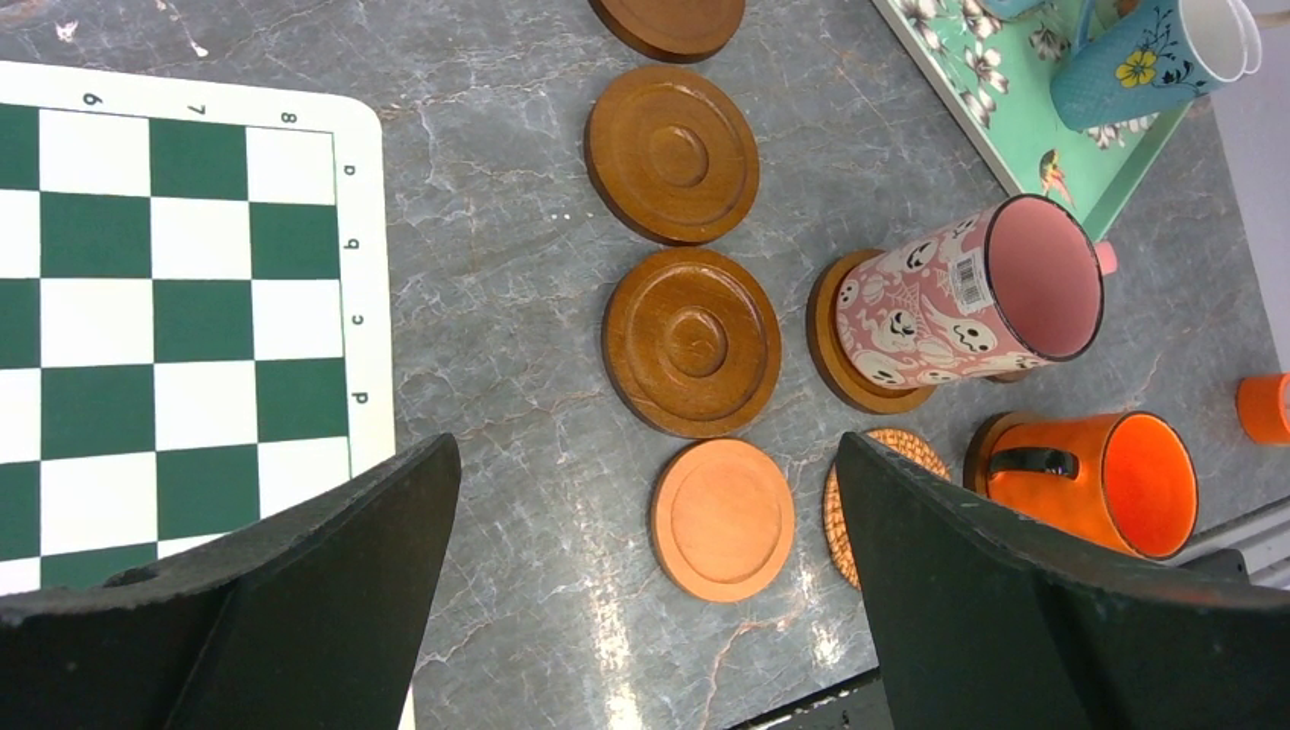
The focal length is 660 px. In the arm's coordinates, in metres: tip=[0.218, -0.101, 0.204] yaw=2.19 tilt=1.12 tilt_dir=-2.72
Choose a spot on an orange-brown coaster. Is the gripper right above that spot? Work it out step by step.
Orange-brown coaster: at (723, 501)
Spot straight below the gripper: (499, 476)
Offset right in the image: about 0.124 m
Offset up in the image: about -0.012 m
Image right, in the arm's axes = (cos(yaw), sin(yaw)) = (cos(2.19), sin(2.19)) = (-0.580, 0.814)
Image up, in the arm's axes = (-sin(yaw), cos(yaw)) = (-0.814, -0.580)
Move = offset right * image right + offset up * image up = 0.124 * (-0.580, 0.814) + (-0.012) * (-0.814, -0.580) = (-0.062, 0.108) m
Goal = tip + move = (0.218, -0.101) + (-0.062, 0.108) = (0.156, 0.007) m
Distance to move = sqrt((-0.062)^2 + 0.108^2) = 0.125 m
Lined up (within 0.02 m)? 0.125 >= 0.02, so no
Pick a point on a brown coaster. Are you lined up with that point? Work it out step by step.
Brown coaster: at (674, 171)
Spot straight below the gripper: (499, 476)
Offset right in the image: about 0.093 m
Offset up in the image: about 0.179 m
Image right, in the arm's axes = (cos(yaw), sin(yaw)) = (cos(2.19), sin(2.19)) = (-0.580, 0.814)
Image up, in the arm's axes = (-sin(yaw), cos(yaw)) = (-0.814, -0.580)
Move = offset right * image right + offset up * image up = 0.093 * (-0.580, 0.814) + 0.179 * (-0.814, -0.580) = (-0.200, -0.028) m
Goal = tip + move = (0.218, -0.101) + (-0.200, -0.028) = (0.018, -0.129) m
Distance to move = sqrt((-0.200)^2 + (-0.028)^2) = 0.202 m
Lined up (within 0.02 m)? 0.202 >= 0.02, so no
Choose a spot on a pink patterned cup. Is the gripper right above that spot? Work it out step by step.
Pink patterned cup: at (974, 304)
Spot straight below the gripper: (499, 476)
Offset right in the image: about 0.203 m
Offset up in the image: about 0.080 m
Image right, in the arm's axes = (cos(yaw), sin(yaw)) = (cos(2.19), sin(2.19)) = (-0.580, 0.814)
Image up, in the arm's axes = (-sin(yaw), cos(yaw)) = (-0.814, -0.580)
Move = offset right * image right + offset up * image up = 0.203 * (-0.580, 0.814) + 0.080 * (-0.814, -0.580) = (-0.183, 0.119) m
Goal = tip + move = (0.218, -0.101) + (-0.183, 0.119) = (0.035, 0.018) m
Distance to move = sqrt((-0.183)^2 + 0.119^2) = 0.218 m
Lined up (within 0.02 m)? 0.218 >= 0.02, so no
